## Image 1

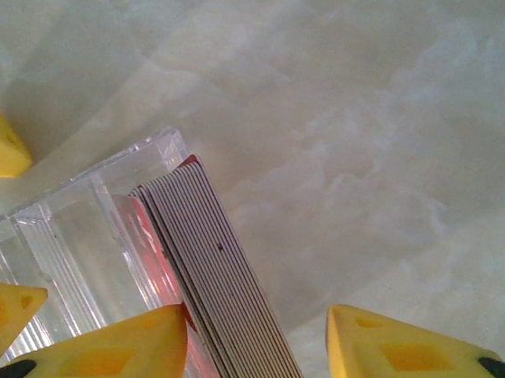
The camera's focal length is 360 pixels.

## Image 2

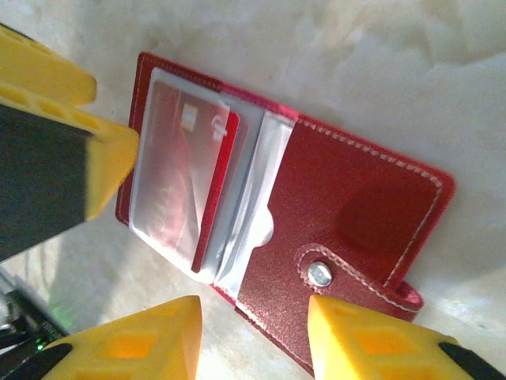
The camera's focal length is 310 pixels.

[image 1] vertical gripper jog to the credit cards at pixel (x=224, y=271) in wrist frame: 1.3 cm up
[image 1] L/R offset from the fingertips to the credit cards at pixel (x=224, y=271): 0.9 cm left
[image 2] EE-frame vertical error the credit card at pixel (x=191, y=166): 1.9 cm up
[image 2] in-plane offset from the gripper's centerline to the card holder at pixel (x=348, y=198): 3.5 cm right / 2.1 cm up
